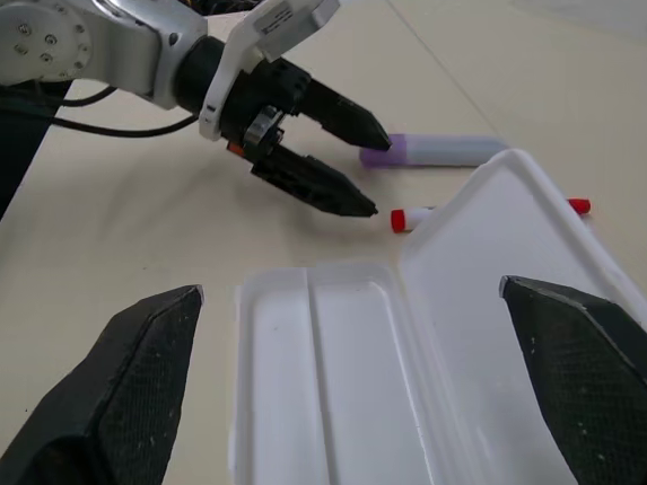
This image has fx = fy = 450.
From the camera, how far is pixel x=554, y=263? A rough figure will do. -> about 17 cm
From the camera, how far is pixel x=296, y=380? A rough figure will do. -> about 22 cm
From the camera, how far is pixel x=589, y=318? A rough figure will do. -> about 7 cm
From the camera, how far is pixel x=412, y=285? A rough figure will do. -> about 25 cm
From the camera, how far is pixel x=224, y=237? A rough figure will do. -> about 29 cm
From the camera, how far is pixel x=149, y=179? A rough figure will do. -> about 34 cm
